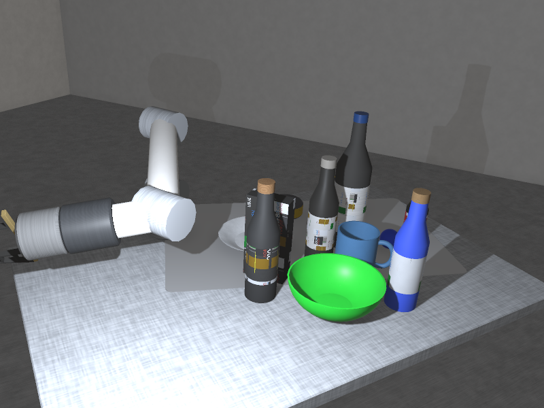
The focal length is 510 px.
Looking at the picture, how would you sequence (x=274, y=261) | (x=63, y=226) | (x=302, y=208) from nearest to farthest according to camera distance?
(x=63, y=226) < (x=274, y=261) < (x=302, y=208)

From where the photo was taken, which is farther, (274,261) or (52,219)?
(274,261)

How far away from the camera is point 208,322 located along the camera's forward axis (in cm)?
87.8

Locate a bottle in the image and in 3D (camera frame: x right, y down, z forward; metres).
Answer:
[353,175], at (0.170, -0.060, 1.050)

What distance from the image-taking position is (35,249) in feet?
2.353

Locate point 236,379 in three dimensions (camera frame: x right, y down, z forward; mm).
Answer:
(-53, 264, 762)

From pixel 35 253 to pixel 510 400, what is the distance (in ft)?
5.185

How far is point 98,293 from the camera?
0.936 m

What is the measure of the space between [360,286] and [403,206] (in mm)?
454

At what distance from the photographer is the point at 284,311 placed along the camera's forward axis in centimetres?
91.9

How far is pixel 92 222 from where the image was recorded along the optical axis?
2.368 feet

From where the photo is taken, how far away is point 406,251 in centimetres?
88.5

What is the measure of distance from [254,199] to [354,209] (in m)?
0.252

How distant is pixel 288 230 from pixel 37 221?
1.420 ft

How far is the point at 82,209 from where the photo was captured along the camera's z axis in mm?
729

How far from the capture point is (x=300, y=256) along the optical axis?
3.580 feet

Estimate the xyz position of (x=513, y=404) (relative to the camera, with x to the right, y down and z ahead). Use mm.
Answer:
(788, 655, 1659)

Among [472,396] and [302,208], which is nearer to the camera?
[302,208]

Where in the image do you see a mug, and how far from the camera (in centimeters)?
[361,247], 98.6 centimeters
